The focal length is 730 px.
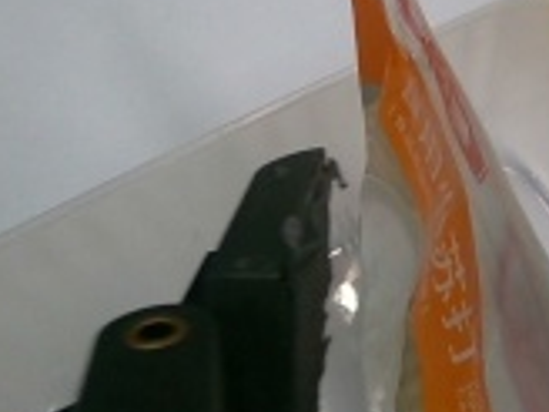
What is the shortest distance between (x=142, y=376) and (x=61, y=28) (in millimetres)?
315

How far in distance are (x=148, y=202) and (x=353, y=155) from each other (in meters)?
0.068

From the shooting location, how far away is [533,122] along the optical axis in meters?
0.265

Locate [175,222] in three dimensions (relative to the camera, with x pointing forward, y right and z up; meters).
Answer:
(0.233, -0.029, -0.005)

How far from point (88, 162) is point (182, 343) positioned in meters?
0.260

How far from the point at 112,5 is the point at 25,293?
0.176 m

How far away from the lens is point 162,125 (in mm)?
322

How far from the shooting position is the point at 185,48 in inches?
13.34

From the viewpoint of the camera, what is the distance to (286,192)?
0.299 feet

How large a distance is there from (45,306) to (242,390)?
0.568 ft

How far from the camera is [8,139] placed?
329mm

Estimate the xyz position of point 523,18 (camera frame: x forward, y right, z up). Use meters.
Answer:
(0.229, 0.082, 0.062)

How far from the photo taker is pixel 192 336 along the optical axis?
0.230 ft

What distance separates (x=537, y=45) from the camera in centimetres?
23.7

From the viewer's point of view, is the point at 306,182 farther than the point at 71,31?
No

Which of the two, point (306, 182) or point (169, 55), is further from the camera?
point (169, 55)

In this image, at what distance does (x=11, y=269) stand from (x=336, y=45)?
17.7cm

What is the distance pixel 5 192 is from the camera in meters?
0.318

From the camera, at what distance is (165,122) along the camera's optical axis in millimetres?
323

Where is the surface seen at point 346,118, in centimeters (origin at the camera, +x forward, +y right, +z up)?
(22.7, 2.3, 2.7)
